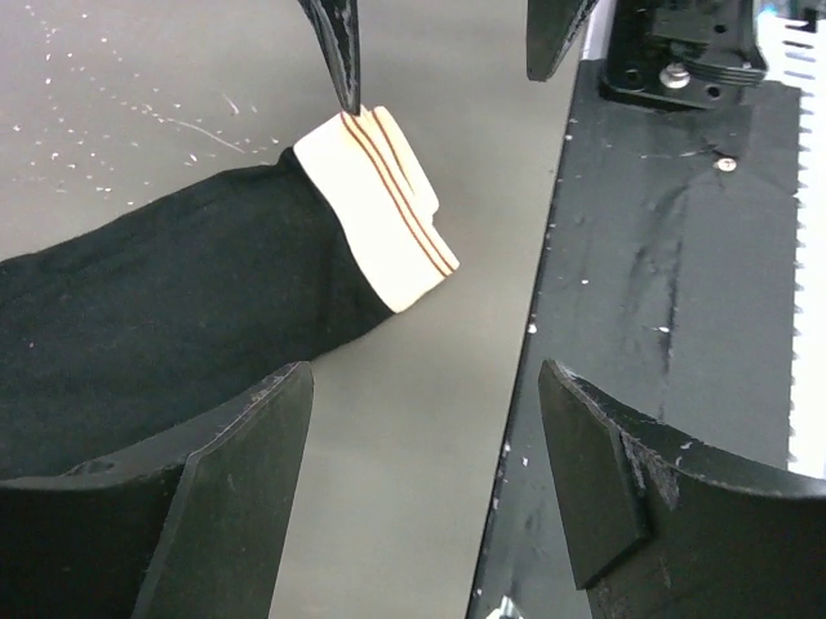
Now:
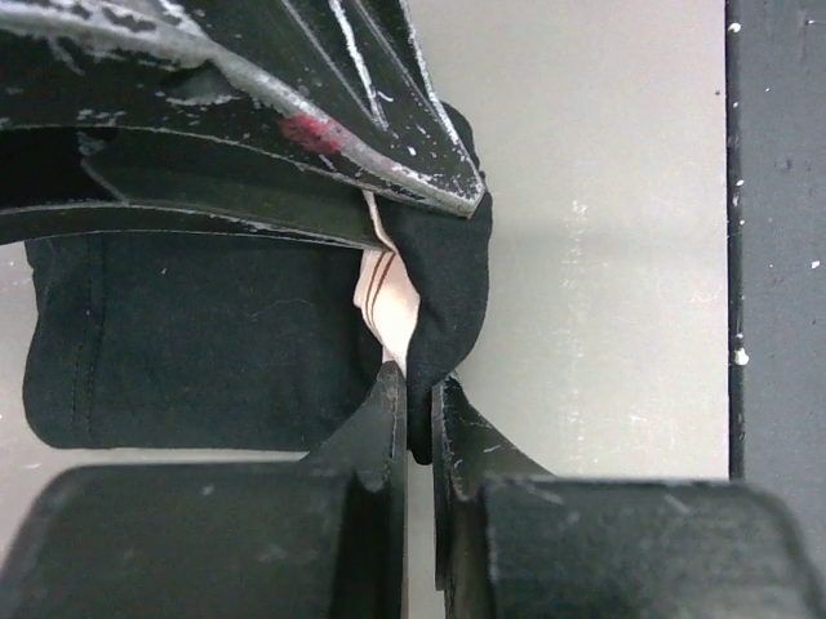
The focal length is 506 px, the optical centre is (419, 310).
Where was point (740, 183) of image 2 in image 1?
[553, 226]
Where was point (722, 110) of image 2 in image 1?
[551, 182]
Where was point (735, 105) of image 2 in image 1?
[559, 180]
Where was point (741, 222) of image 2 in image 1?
[549, 248]
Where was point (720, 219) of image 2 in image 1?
[538, 246]
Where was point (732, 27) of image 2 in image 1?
[567, 137]
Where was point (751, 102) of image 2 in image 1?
[568, 182]
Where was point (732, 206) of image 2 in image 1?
[546, 238]
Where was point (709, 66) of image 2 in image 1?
[549, 155]
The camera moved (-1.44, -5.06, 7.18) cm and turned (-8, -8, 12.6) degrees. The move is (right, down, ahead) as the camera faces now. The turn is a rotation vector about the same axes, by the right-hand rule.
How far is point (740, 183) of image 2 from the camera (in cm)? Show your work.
In image 1: (553, 226)
Lens distortion: small
With the camera's turn undone = (553, 226) rotated by (8, 8, -12.6) degrees = (606, 108)
Parallax in x = 606 − 740 = -134 px
Pixels from centre = 606 − 419 = 187 px
Depth = (focal length × move right − pixels from centre × move ahead) / parallax = (506 × (-1.44) − 187 × 7.18) / (-134) = (-728.64 − 1342.66) / (-134) = -2071.3 / (-134) = 15.5 cm
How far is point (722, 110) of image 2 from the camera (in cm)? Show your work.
In image 1: (551, 182)
Lens distortion: small
With the camera's turn undone = (551, 182) rotated by (8, 8, -12.6) degrees = (595, 59)
Parallax in x = 595 − 722 = -127 px
Pixels from centre = 595 − 419 = 176 px
Depth = (focal length × move right − pixels from centre × move ahead) / parallax = (506 × (-1.44) − 176 × 7.18) / (-127) = (-728.64 − 1263.68) / (-127) = -1992.32 / (-127) = 15.7 cm
